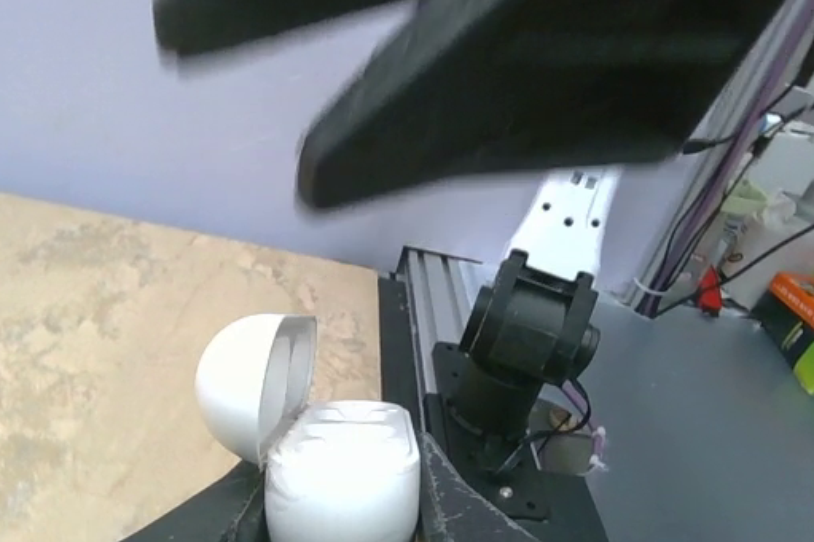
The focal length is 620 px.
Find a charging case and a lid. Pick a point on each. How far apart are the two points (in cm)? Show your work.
Charging case: at (340, 461), depth ≈ 9.5 cm
Lid: at (255, 369), depth ≈ 9.5 cm
Difference across the image ≈ 1.9 cm
Depth difference = 9.5 - 9.5 = 0.0 cm
Total distance = sqrt(difference across the image^2 + depth difference^2) = sqrt(1.9^2 + 0.0^2) = 1.9 cm
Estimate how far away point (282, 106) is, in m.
0.642
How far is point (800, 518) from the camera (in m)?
0.521
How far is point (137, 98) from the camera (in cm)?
63.3
